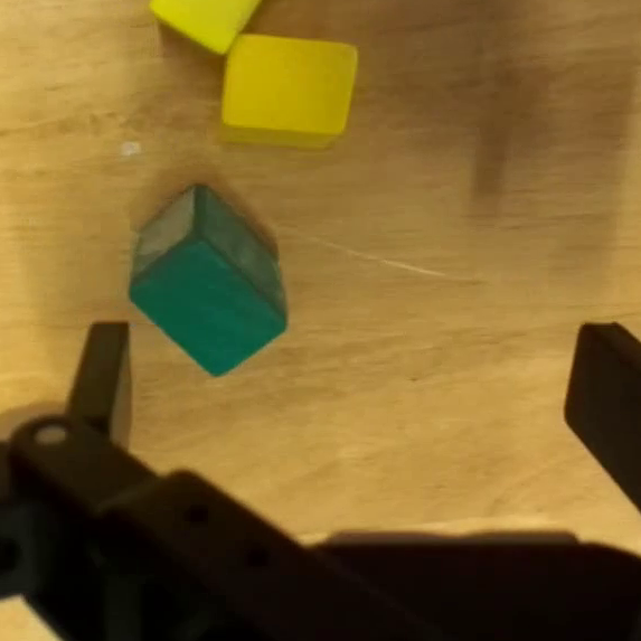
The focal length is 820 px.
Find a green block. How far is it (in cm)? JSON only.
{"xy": [205, 281], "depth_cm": 18.7}
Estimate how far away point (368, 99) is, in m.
0.20
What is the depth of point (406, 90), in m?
0.20
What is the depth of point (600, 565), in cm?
9.2
